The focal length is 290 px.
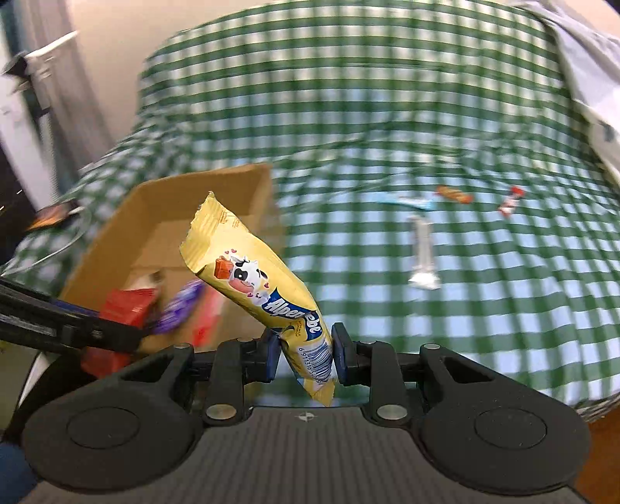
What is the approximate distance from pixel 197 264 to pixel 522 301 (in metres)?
0.424

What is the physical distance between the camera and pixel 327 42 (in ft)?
1.795

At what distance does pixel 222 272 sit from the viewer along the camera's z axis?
0.088 metres

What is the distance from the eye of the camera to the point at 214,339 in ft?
0.795

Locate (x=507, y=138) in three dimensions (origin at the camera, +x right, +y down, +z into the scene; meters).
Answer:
(0.502, -0.304, 0.552)

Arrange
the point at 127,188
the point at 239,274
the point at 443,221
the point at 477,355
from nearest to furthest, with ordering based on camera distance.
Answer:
1. the point at 239,274
2. the point at 477,355
3. the point at 443,221
4. the point at 127,188

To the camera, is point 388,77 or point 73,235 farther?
point 388,77

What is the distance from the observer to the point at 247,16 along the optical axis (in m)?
0.530

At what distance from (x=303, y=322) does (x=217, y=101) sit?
29.31 inches

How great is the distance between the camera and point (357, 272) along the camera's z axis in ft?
1.405

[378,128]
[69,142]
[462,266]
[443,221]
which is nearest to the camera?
[462,266]

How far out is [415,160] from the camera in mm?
618

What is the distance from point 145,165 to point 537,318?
0.836 metres

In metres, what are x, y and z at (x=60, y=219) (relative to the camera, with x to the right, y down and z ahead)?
(-0.462, -0.076, 0.395)

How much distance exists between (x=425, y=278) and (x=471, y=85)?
52.7cm

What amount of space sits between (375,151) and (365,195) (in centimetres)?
16.7

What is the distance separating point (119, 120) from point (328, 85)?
2.907 ft

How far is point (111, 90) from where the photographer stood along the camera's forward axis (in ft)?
2.637

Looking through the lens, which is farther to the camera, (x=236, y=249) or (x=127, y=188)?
(x=127, y=188)

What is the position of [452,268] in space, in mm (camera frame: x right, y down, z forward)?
(220, 14, 399)

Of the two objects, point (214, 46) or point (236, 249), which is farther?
point (214, 46)

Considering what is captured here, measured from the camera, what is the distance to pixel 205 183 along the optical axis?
48.6cm

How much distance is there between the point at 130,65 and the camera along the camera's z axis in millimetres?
731
